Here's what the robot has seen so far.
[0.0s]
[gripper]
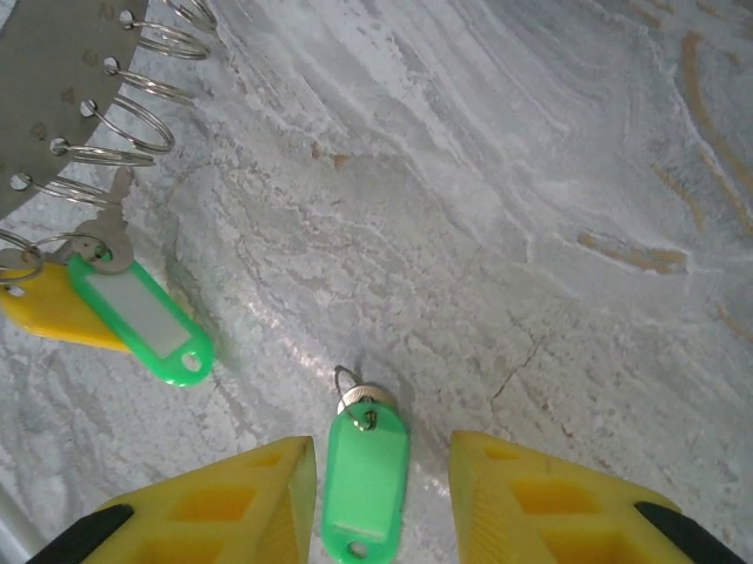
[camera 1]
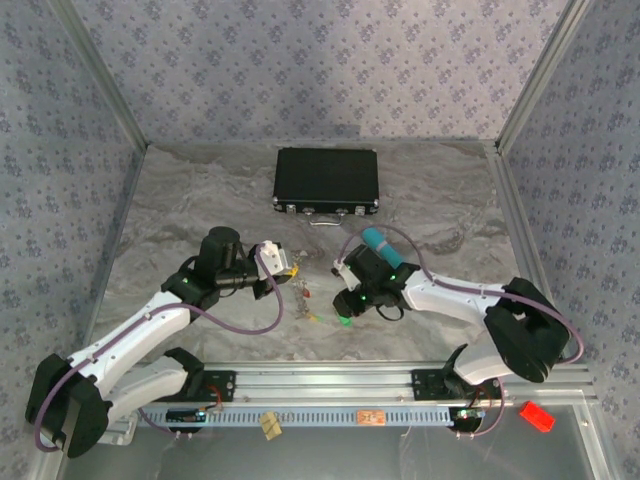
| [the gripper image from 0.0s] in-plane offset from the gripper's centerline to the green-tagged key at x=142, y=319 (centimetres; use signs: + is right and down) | (-6.3, -1.2) |
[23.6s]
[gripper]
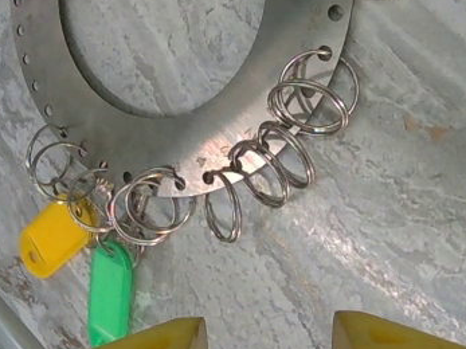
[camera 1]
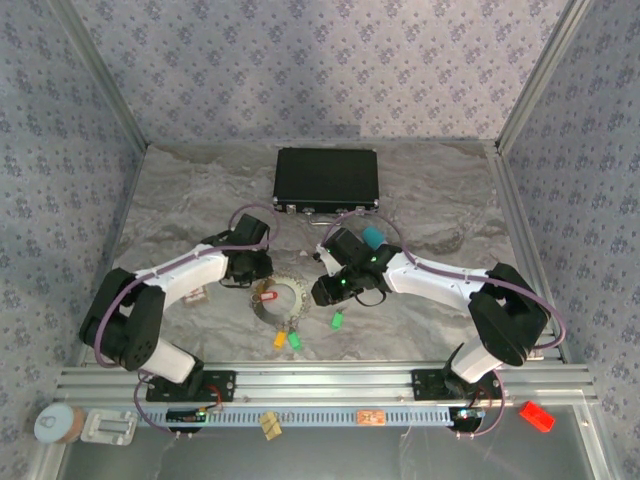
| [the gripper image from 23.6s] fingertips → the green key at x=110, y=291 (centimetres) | 11.9 |
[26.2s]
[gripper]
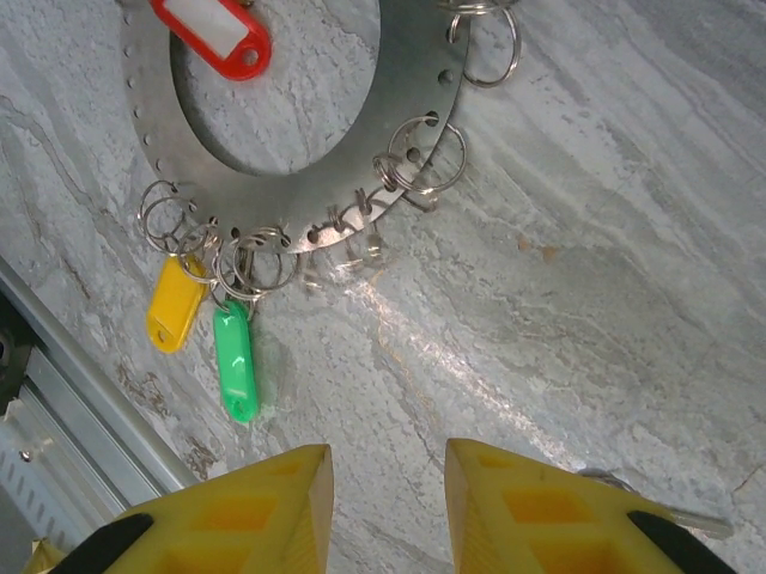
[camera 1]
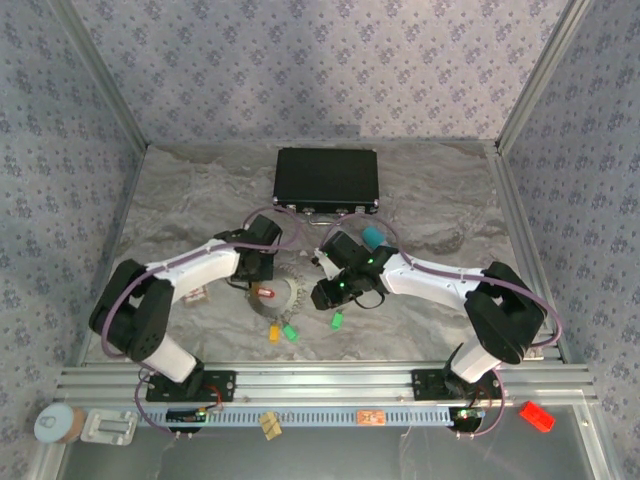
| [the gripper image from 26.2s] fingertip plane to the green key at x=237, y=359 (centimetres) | 8.3 |
